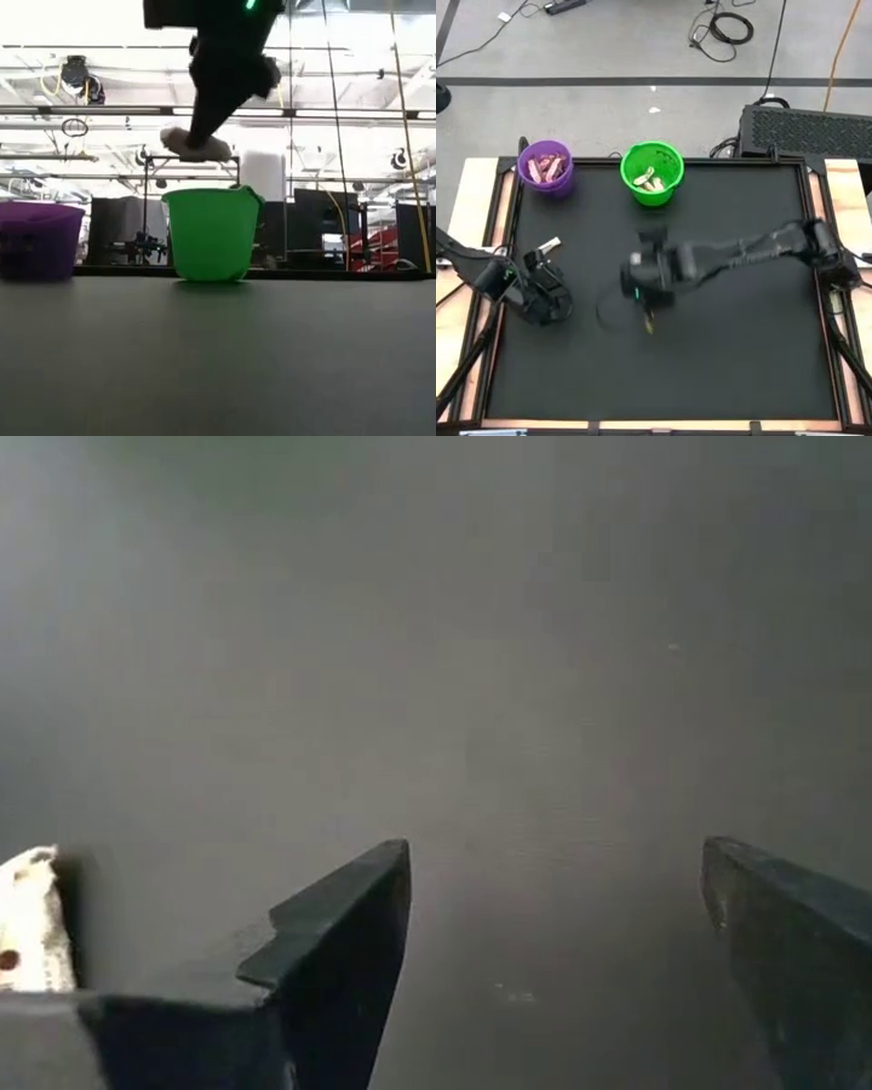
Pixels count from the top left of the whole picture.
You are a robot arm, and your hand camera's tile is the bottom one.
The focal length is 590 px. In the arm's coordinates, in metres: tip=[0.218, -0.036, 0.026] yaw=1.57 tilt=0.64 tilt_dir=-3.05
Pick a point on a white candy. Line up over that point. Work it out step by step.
White candy: pixel (13, 945)
Where the gripper would land: (551, 889)
Error right in the picture ≈ -0.130 m
Error up in the picture ≈ -0.013 m
Picture right, in the arm's axes = (cos(yaw), sin(yaw)) = (cos(1.57), sin(1.57)) = (0.001, 1.000)
Picture up, in the arm's axes = (-sin(yaw), cos(yaw)) = (-1.000, 0.001)
Move = error right × picture right + error up × picture up = -0.130 × (0.001, 1.000) + (-0.013) × (-1.000, 0.001) = (0.013, -0.130) m
Goal = tip + move = (0.218, -0.036) + (0.013, -0.130) = (0.231, -0.166) m
Length of the move = √(0.013² + (-0.130)²) = 0.131 m
Already lined up (within 0.02 m)? 0.131 ≥ 0.02, so no
